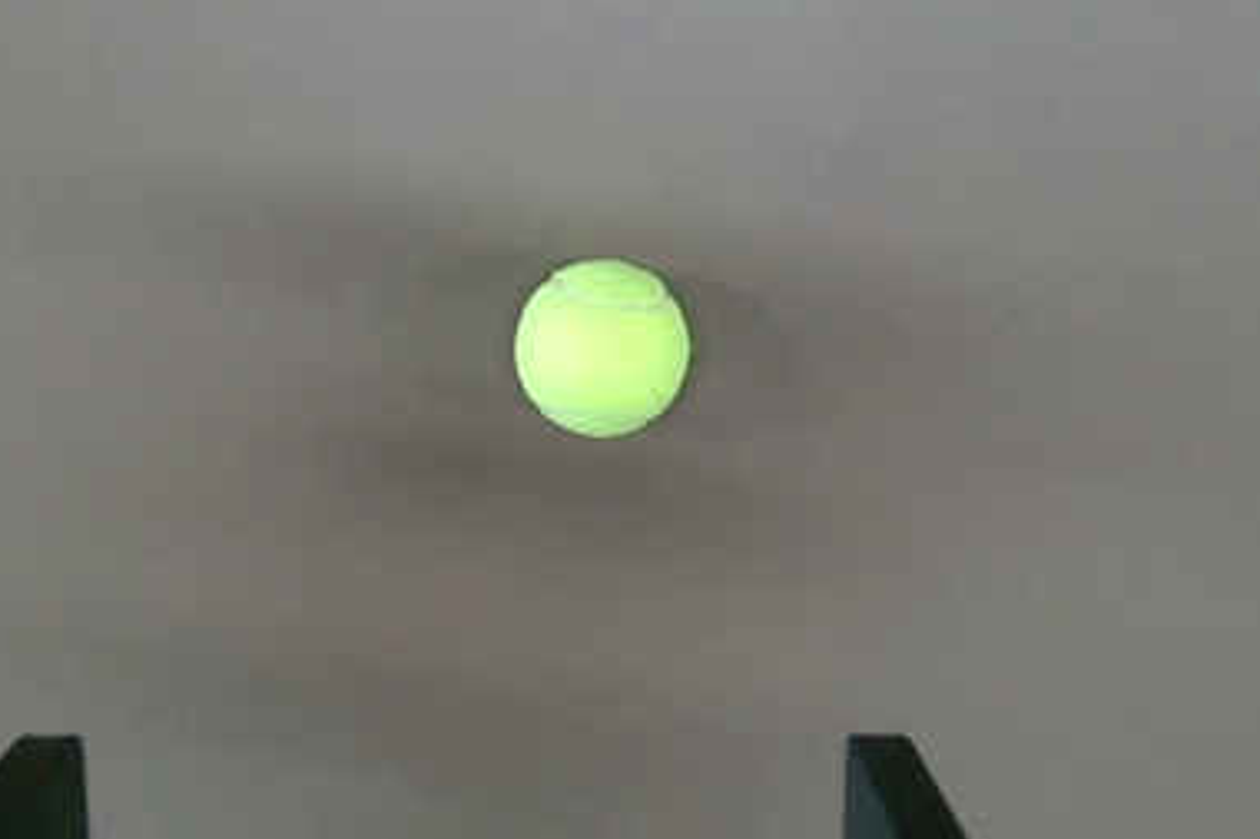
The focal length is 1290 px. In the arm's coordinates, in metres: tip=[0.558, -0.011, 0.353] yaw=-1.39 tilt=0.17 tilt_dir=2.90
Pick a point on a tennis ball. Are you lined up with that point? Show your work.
Tennis ball: pixel (601, 329)
Where the gripper would land: (586, 211)
Offset right in the picture ≈ 0.007 m
Offset up in the picture ≈ -0.034 m
Picture right, in the arm's axes = (cos(yaw), sin(yaw)) = (cos(-1.39), sin(-1.39)) = (0.180, -0.984)
Picture up, in the arm's axes = (-sin(yaw), cos(yaw)) = (0.984, 0.180)
Move = offset right · picture right + offset up · picture up = 0.007 · (0.180, -0.984) + (-0.034) · (0.984, 0.180) = (-0.032, -0.013) m
New position = tip + move = (0.558, -0.011) + (-0.032, -0.013) = (0.526, -0.024) m
Distance to move = √((-0.032)² + (-0.013)²) = 0.035 m
Lined up (within 0.02 m)? 0.035 ≥ 0.02, so no
